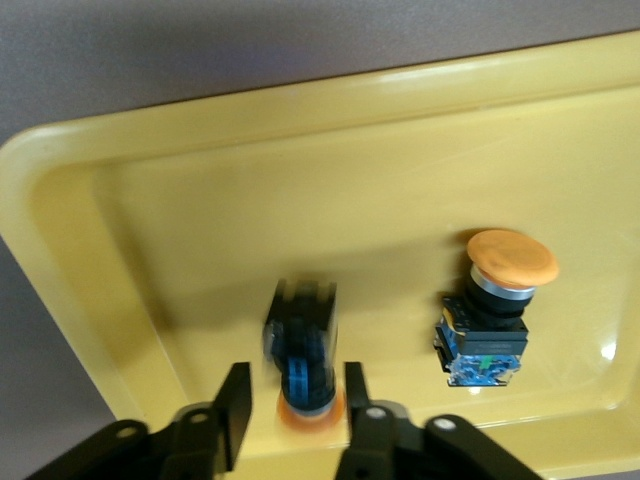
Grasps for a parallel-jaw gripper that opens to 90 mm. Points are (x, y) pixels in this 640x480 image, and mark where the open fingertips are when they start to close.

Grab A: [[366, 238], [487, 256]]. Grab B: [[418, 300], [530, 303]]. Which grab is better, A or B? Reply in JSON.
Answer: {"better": "B", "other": "finger_hits_object"}

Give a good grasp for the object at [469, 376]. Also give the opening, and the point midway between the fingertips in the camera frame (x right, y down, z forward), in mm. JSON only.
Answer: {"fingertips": [[420, 299], [528, 311]], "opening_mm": 62, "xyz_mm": [81, 34, 203]}

